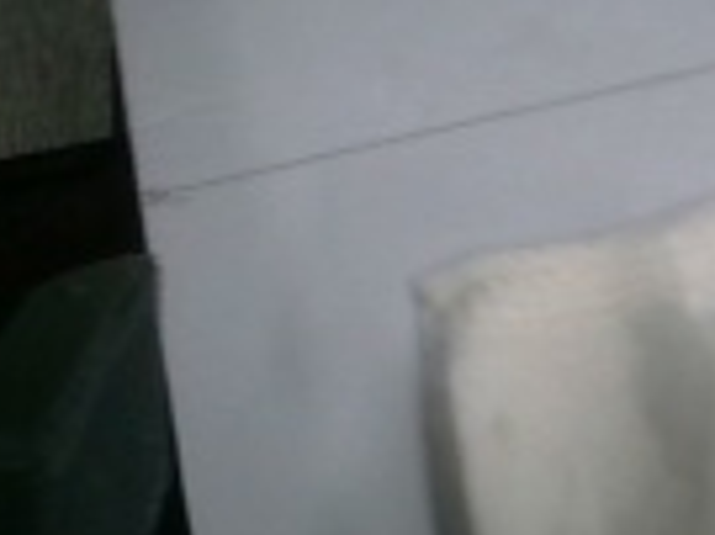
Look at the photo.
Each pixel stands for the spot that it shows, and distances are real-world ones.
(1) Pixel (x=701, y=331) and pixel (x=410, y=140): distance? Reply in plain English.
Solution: They're about 4.1 cm apart.
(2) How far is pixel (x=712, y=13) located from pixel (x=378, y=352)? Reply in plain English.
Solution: Roughly 5.9 cm.
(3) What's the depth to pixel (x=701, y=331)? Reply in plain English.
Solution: Its depth is about 12.7 cm.
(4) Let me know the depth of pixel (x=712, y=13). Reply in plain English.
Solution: Close to 14.1 cm.
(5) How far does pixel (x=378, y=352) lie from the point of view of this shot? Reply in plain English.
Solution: It's 13.2 cm away.
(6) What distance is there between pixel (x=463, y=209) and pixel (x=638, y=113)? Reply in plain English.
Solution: 2.4 cm
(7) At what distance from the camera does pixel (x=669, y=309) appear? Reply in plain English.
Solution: The depth is 12.8 cm.
